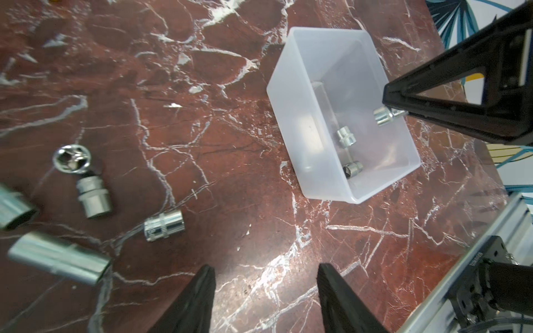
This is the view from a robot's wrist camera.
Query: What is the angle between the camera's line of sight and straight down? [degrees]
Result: 27°
